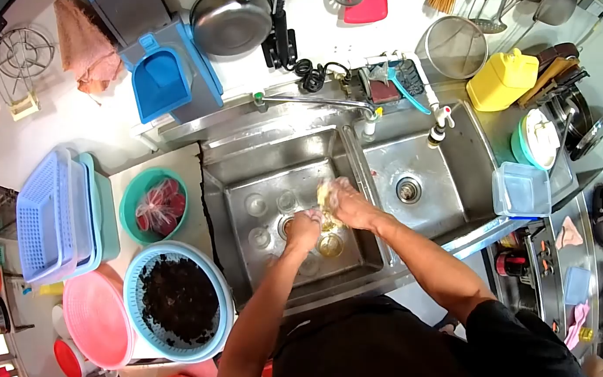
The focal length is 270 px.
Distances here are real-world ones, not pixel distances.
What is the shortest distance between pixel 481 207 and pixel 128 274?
1265 millimetres

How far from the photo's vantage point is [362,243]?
3.131 feet

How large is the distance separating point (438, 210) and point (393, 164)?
28.1cm

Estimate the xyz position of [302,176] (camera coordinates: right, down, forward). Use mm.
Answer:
(2, -48, 1046)

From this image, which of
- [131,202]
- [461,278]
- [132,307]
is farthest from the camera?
[131,202]

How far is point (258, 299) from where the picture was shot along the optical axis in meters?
0.44

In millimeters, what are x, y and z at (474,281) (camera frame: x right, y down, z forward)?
(277, 149, 347)

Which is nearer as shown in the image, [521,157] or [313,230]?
[313,230]

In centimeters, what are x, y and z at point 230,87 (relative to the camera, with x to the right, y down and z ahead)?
(-18.1, -25.5, 63.3)

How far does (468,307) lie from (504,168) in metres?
0.59

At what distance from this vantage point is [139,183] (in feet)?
2.17

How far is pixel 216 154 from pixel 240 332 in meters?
0.55

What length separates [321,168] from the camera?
1.07 metres

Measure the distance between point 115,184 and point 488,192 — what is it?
4.534 feet

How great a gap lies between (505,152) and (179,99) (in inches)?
40.61

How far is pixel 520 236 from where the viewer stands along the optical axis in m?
1.02

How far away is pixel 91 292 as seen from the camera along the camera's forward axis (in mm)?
676

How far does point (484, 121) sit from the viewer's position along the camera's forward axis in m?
0.82

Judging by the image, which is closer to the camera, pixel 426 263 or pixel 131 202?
pixel 426 263

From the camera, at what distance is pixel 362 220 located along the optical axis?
0.51 meters

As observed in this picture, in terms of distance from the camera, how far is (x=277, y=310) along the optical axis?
0.45 m

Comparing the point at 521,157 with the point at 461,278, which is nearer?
the point at 461,278

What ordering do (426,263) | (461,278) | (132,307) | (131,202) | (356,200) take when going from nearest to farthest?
(461,278), (426,263), (356,200), (132,307), (131,202)
